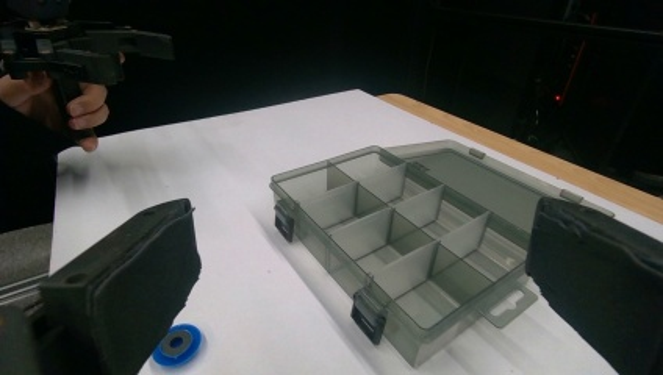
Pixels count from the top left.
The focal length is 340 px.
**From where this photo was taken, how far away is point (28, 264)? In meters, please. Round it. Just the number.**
1.20

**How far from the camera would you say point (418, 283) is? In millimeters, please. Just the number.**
261

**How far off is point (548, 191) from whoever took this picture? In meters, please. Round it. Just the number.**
0.37

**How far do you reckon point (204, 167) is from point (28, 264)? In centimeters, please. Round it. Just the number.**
125

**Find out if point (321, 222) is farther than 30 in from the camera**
No

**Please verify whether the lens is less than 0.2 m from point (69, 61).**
No

